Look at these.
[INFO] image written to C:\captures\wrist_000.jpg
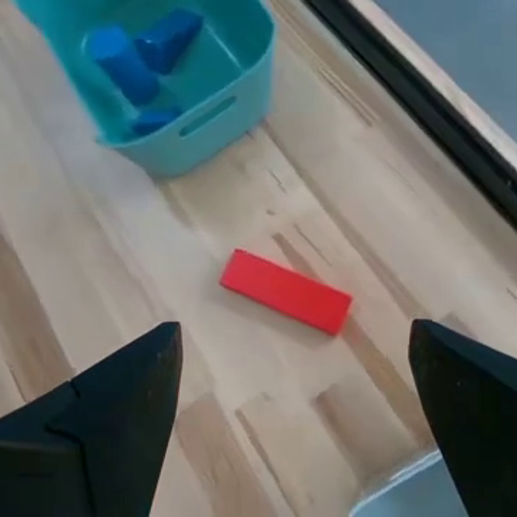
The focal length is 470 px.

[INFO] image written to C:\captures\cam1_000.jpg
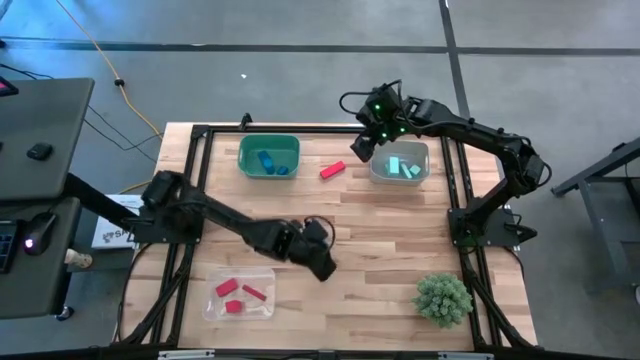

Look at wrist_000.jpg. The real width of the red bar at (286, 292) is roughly 32mm.
